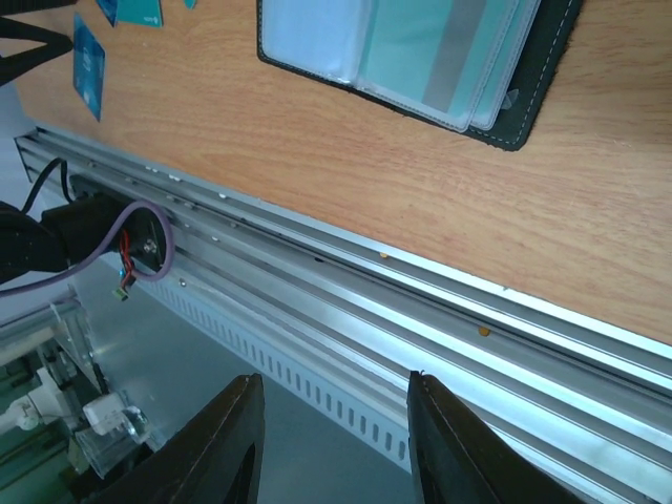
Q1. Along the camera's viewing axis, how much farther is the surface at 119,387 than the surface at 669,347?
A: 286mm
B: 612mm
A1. B: 612mm

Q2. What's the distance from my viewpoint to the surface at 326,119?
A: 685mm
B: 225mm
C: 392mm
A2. B: 225mm

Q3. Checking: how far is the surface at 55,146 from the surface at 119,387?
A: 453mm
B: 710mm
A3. A: 453mm

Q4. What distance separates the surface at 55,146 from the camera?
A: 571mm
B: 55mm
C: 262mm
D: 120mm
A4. A: 571mm

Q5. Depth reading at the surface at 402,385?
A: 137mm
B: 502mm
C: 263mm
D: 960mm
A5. C: 263mm

